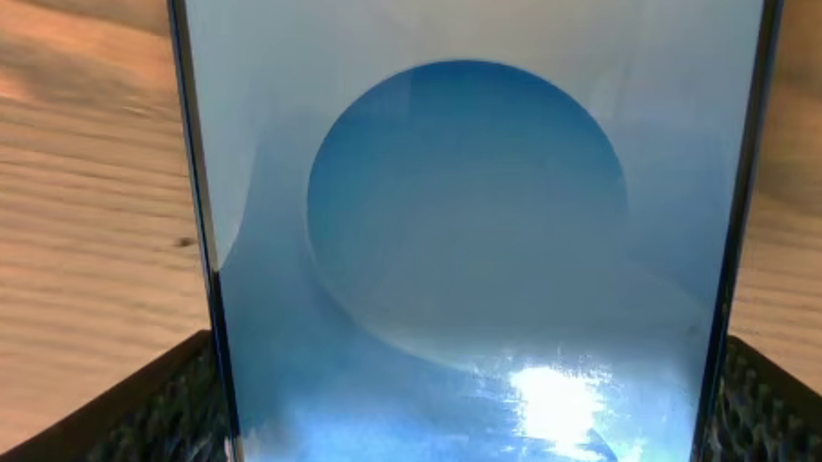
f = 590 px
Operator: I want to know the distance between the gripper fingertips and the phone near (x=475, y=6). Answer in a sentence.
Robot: Distance from the claw tips to the phone near (x=475, y=6) is estimated at 57 mm.
